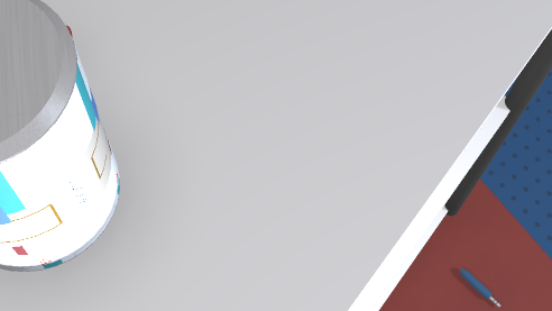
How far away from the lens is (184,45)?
392 millimetres

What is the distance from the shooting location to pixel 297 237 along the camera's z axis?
350 millimetres

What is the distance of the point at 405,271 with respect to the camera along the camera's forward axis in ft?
2.714

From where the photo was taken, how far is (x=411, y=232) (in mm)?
599

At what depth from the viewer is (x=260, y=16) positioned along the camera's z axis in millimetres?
401

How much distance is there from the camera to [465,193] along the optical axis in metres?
0.809

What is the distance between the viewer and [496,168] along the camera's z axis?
186.9 centimetres

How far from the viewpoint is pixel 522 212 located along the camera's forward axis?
182.2 centimetres

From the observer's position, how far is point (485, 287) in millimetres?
825
